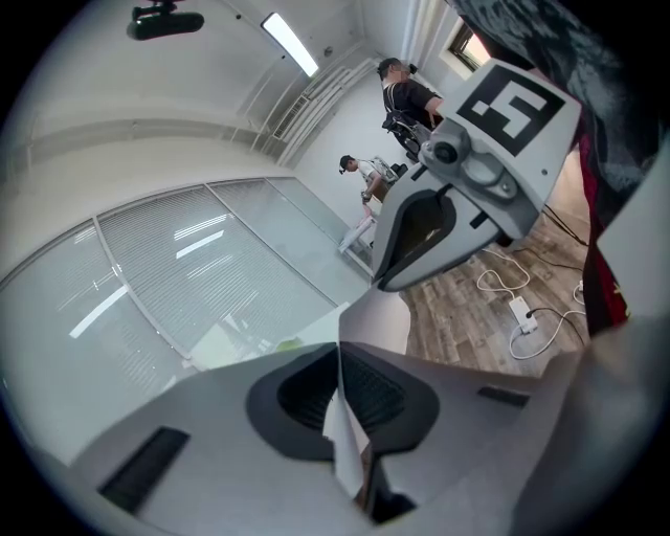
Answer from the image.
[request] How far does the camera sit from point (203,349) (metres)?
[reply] Maybe 0.61 metres.
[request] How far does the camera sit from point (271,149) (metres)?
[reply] Maybe 2.54 metres.
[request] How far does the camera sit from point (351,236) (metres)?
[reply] Maybe 2.03 metres.
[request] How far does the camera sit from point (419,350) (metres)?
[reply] Maybe 0.94 metres.
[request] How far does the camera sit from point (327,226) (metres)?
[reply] Maybe 2.41 metres.
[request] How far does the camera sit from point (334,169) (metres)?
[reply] Maybe 2.73 metres.
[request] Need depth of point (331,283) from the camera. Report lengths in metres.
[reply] Maybe 1.65 metres.
